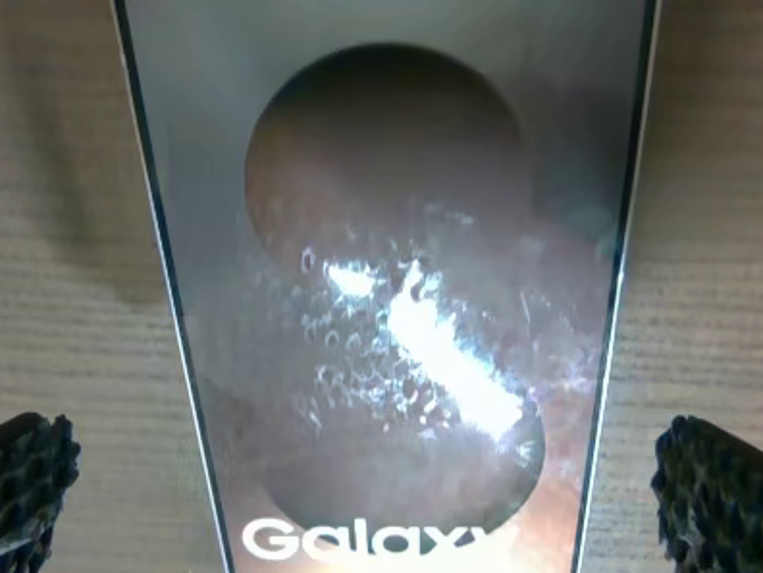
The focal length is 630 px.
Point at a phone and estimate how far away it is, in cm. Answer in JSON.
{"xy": [388, 35], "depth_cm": 9.0}
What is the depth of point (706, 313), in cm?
11.8
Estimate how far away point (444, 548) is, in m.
0.13
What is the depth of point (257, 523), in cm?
13.1
